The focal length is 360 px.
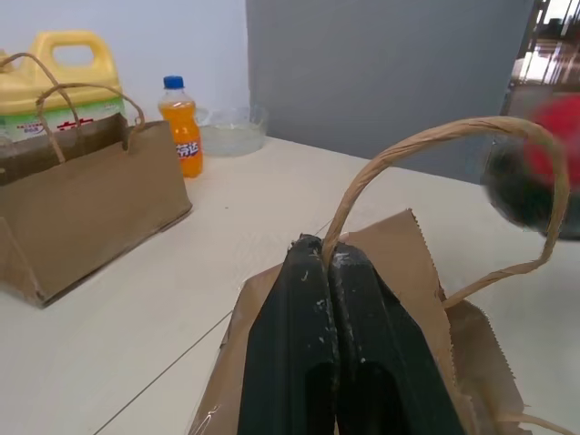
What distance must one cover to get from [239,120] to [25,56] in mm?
433

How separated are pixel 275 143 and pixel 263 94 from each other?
21.1 cm

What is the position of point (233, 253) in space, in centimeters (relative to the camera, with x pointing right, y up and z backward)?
(-6.7, -4.3, -42.8)

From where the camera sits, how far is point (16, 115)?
399 millimetres

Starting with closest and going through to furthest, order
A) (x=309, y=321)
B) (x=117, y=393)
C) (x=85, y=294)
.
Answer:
(x=309, y=321) < (x=117, y=393) < (x=85, y=294)

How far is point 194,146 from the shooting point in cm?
59.0

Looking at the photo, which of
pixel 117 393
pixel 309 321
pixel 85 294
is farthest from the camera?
pixel 85 294

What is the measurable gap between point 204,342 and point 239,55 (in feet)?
2.410

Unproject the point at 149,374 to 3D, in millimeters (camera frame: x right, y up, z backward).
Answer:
(-111, -125, -283)

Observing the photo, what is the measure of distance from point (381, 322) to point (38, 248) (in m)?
0.364

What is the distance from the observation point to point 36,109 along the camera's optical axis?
38.8 centimetres

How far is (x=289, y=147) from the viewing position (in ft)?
2.460

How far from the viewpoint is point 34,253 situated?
1.074 ft

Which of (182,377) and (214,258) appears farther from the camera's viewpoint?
(214,258)

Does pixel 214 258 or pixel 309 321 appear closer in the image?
pixel 309 321

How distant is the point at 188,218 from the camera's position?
1.630ft

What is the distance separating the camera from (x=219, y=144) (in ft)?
2.282

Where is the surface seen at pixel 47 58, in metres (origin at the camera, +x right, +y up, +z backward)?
(-0.285, 0.188, -0.422)

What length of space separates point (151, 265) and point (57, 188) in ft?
0.411

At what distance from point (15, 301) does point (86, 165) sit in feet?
0.500

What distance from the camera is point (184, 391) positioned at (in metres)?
0.271

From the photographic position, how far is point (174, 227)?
0.475 m

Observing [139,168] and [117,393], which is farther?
[139,168]
